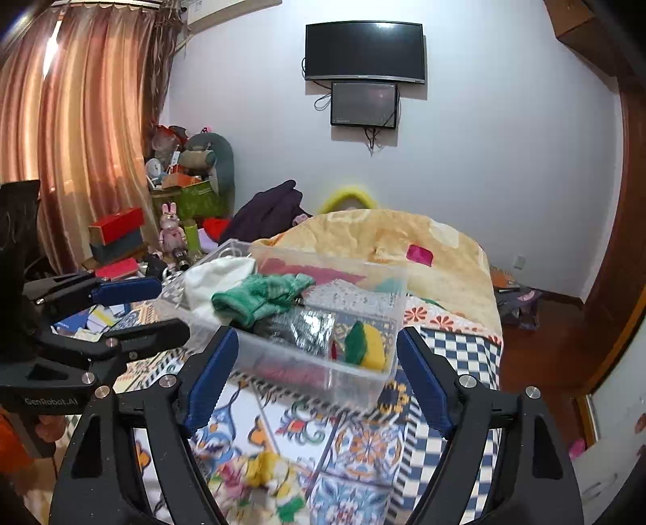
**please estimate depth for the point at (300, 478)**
14.9 cm

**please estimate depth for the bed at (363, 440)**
18.1 cm

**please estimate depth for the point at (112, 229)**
84.9 cm

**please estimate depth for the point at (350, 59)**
108.0 cm

